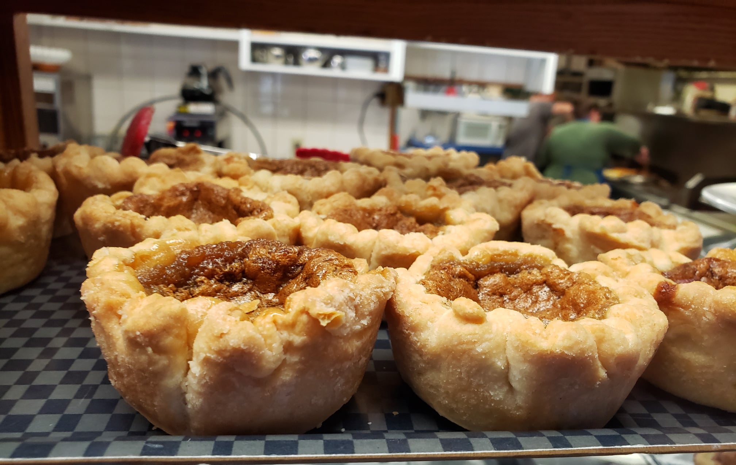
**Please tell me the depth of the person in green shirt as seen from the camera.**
roughly 10.9 feet

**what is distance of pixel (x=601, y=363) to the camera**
roughly 4.6 feet

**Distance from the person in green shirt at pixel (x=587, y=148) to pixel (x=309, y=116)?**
roughly 6.4 feet

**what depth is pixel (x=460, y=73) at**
roughly 14.4 feet

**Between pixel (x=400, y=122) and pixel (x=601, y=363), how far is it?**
roughly 10.3 feet

